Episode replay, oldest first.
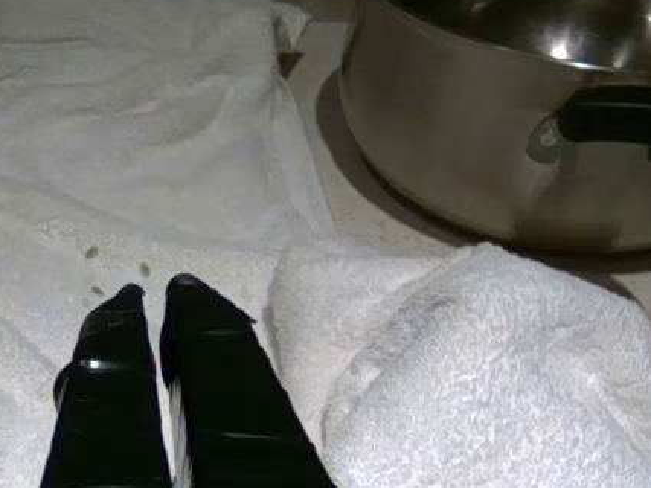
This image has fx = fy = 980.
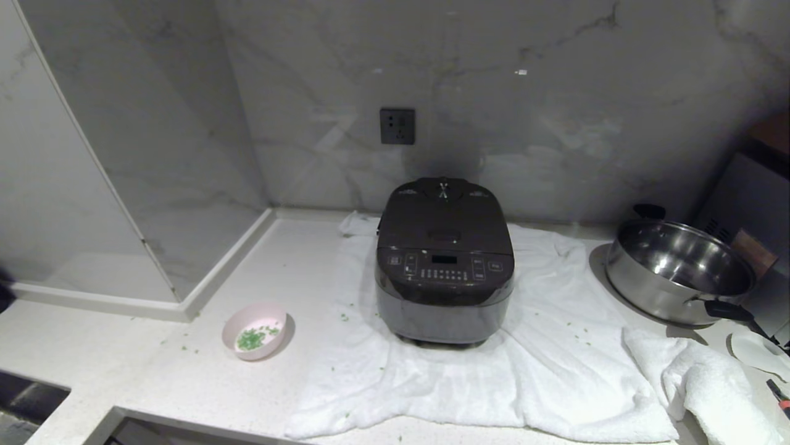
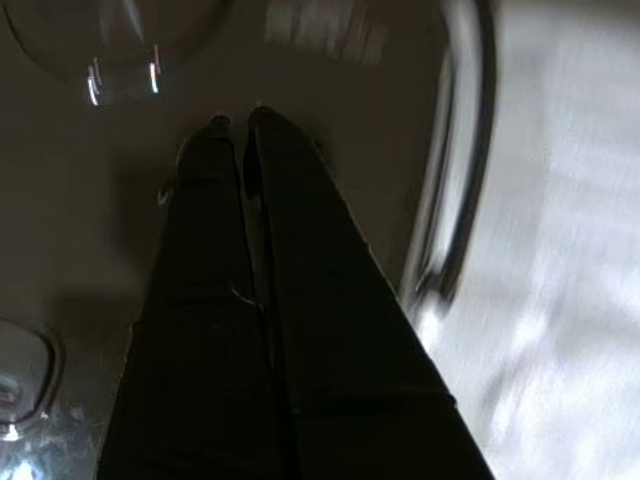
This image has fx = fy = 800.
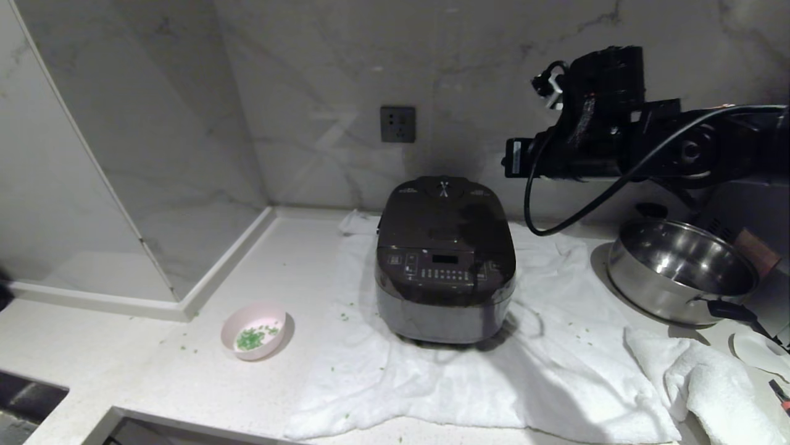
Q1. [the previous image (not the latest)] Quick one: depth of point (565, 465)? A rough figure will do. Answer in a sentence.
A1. The z-distance from the camera to point (565, 465) is 0.42 m.

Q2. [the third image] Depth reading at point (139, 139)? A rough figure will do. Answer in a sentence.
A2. Point (139, 139) lies at roughly 0.26 m from the camera.

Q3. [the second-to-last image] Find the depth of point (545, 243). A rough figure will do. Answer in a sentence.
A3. The depth of point (545, 243) is 0.45 m.

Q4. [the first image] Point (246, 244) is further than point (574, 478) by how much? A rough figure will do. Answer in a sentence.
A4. Depth-wise, point (246, 244) exceeds point (574, 478) by 0.17 m.

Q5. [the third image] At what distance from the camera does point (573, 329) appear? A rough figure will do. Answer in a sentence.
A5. Point (573, 329) has a depth from the camera of 0.44 m.

